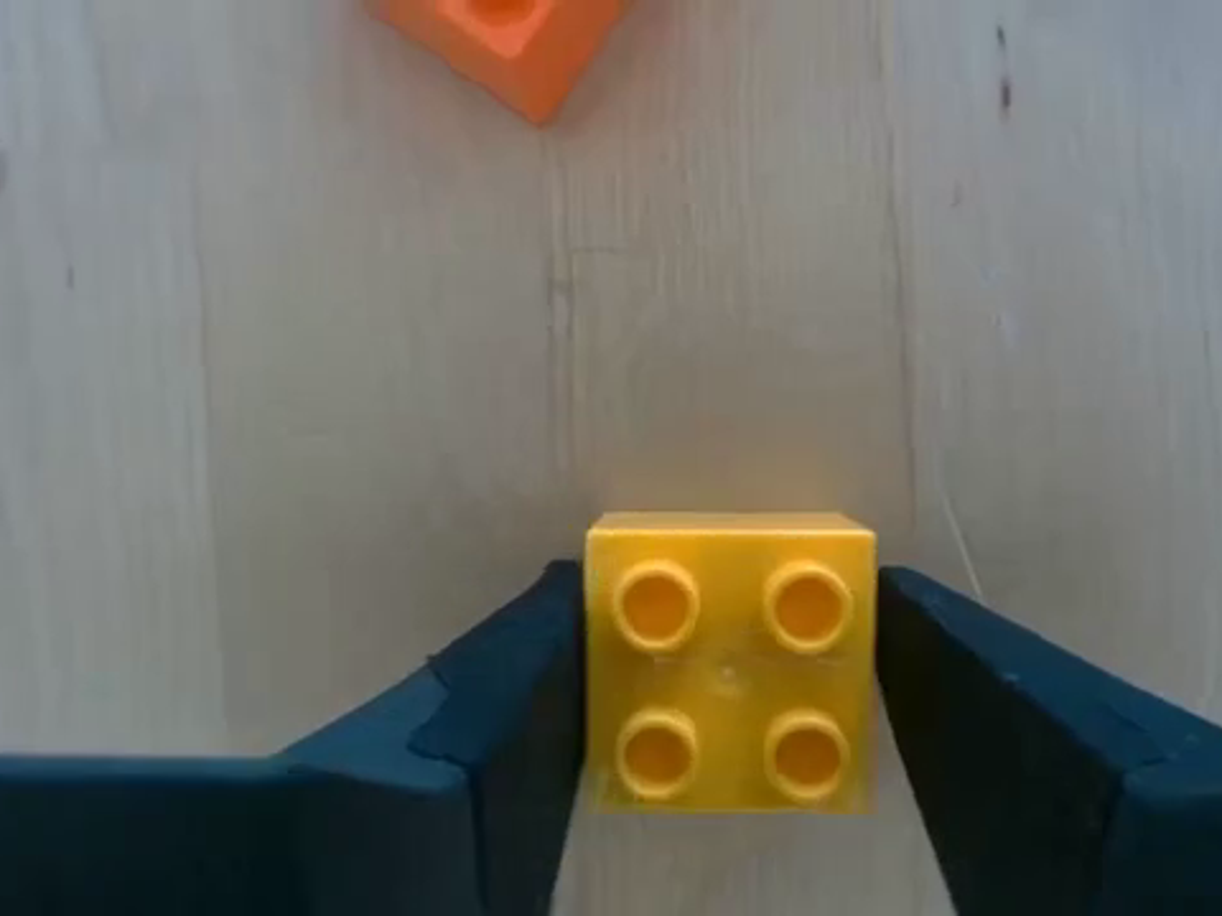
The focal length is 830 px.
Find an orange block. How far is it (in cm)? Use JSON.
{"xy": [507, 41], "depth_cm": 8.8}
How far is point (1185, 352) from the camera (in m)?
0.10
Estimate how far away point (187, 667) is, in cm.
10.3
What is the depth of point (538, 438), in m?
0.10
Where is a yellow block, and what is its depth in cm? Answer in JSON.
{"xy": [731, 662], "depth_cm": 8.7}
